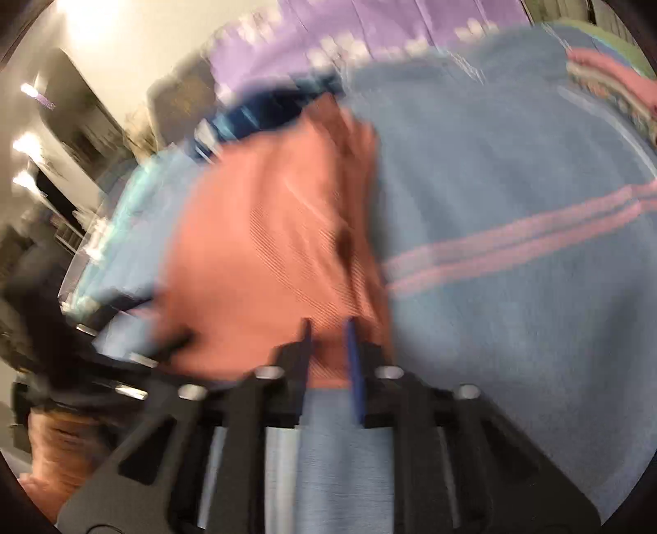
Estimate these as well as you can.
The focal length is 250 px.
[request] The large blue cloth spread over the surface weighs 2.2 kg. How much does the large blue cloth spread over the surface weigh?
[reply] 2.2 kg
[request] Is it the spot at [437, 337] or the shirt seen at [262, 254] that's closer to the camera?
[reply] spot at [437, 337]
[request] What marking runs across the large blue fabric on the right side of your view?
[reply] A pair of pink stripes runs across it.
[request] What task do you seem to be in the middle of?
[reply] Folding laundry
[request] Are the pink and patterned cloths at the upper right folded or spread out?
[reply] They are folded and stacked in a pile.
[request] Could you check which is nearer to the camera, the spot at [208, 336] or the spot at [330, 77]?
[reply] spot at [208, 336]
